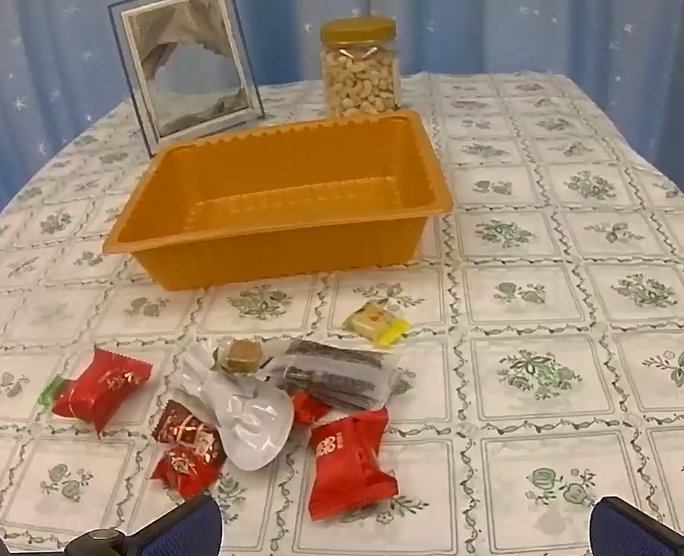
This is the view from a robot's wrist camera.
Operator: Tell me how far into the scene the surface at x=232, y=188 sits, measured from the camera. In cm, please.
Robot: around 58.7cm
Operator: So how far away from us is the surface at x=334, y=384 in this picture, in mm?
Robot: around 329mm
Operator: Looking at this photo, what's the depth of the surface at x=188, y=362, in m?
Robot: around 0.366m
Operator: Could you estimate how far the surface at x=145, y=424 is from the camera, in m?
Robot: around 0.348m
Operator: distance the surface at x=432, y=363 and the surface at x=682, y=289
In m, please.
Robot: around 0.217m
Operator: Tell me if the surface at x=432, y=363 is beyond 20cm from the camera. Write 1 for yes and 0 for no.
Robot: 1
